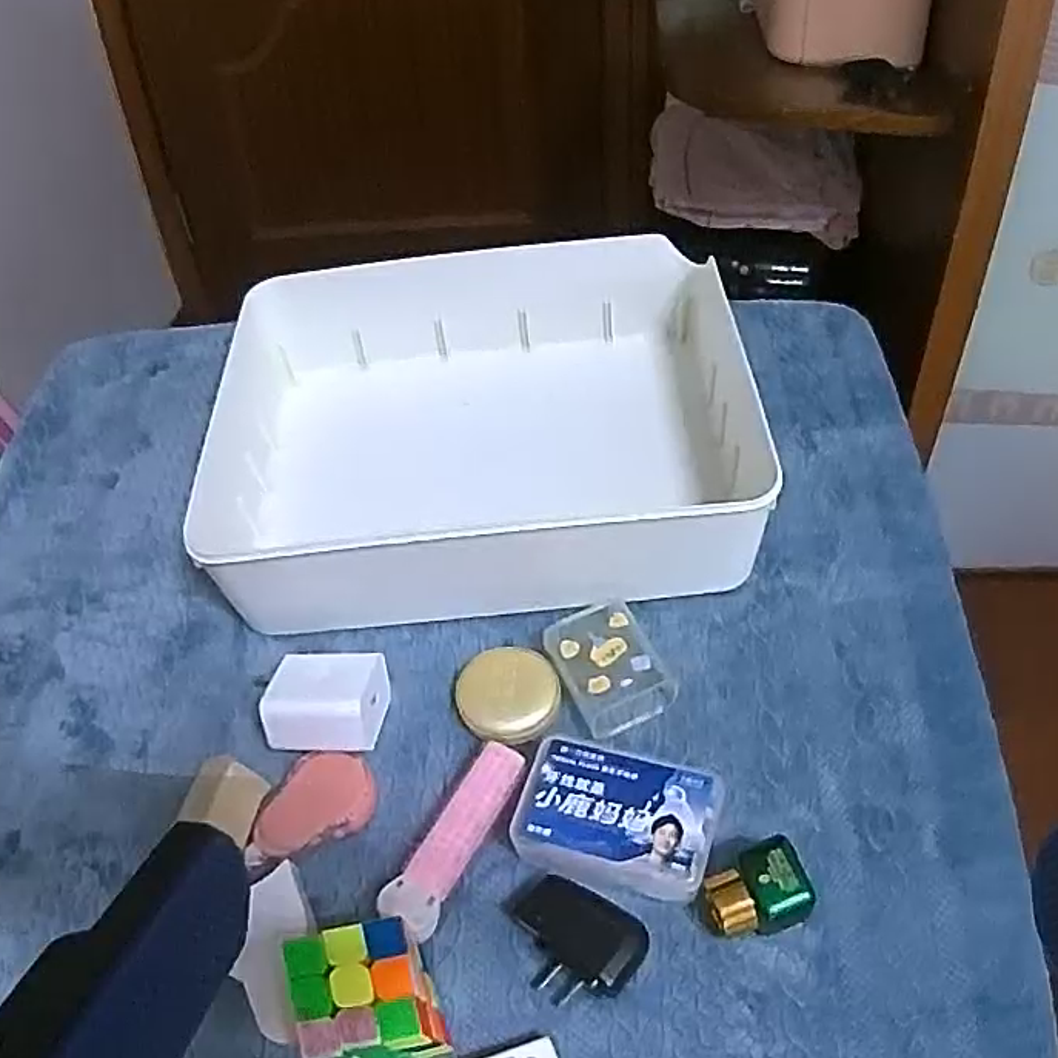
If you edit the photo so the white charger and the black plug trade places, would the white charger then be on the right or left of the black plug? Answer: right
Compared with the black plug, which side edge of the frame is the green jar farther from, left or right? Answer: left
Would the horizontal pixel coordinate of the centre be smaller than that of the green jar? Answer: yes
If air were blown at the colour cube at (362, 992) from the photo's middle outward, which way would the colour cube at (362, 992) be pushed, left or right? Answer: left
If a crop mistakenly cut the white charger out of the photo, which half was removed, left or right? Answer: left
